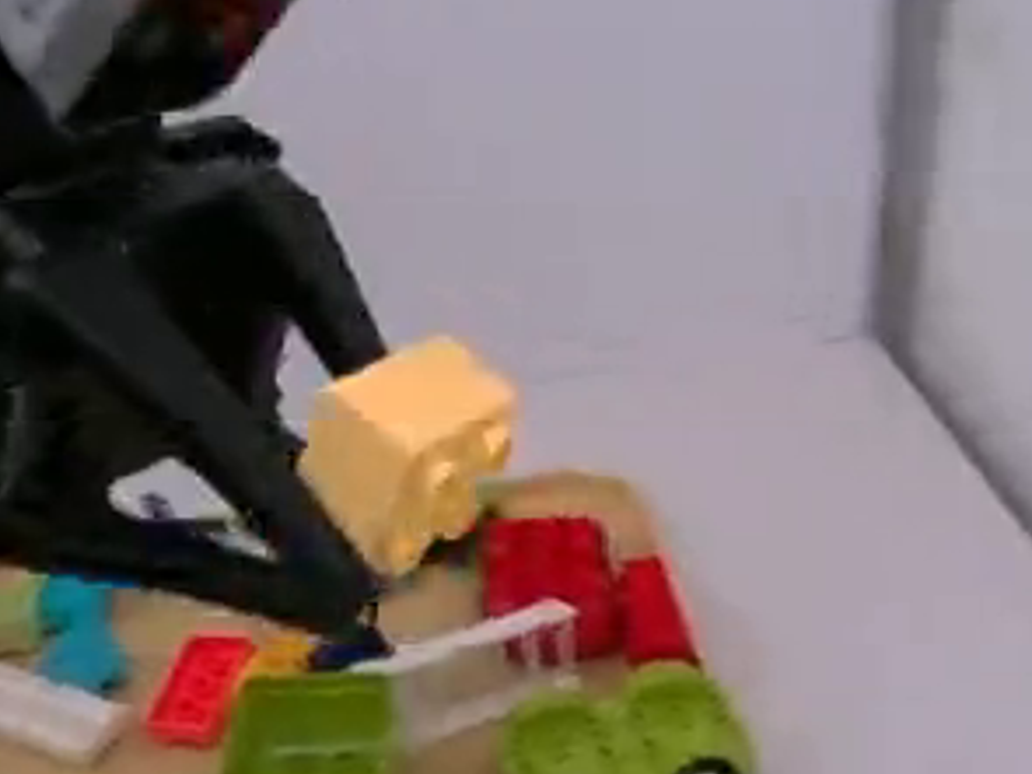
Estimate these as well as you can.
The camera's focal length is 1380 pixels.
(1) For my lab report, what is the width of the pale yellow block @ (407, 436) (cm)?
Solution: about 3.9 cm
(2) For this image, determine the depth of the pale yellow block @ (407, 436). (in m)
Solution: about 0.233 m
